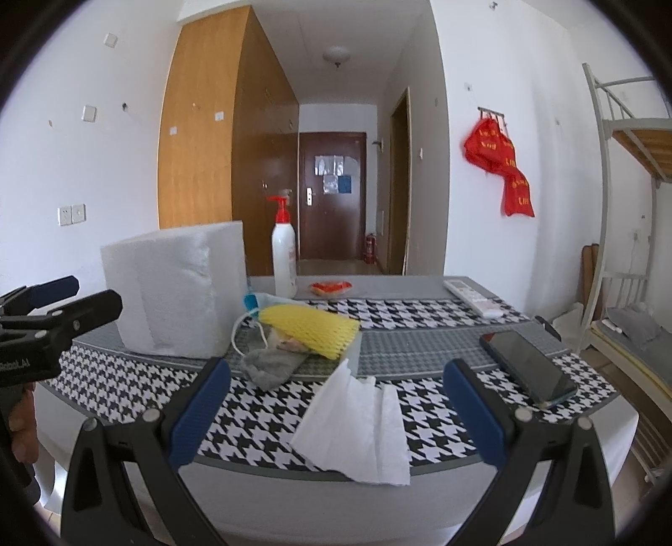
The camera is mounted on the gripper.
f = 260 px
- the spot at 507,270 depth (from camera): 1.4 metres
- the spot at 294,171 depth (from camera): 3.4 metres
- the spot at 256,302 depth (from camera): 0.3 metres
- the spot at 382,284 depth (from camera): 0.6 metres
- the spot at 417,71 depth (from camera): 1.4 metres
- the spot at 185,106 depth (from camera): 1.2 metres
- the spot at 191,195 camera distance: 1.4 metres
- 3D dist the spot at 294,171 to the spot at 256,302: 3.5 metres
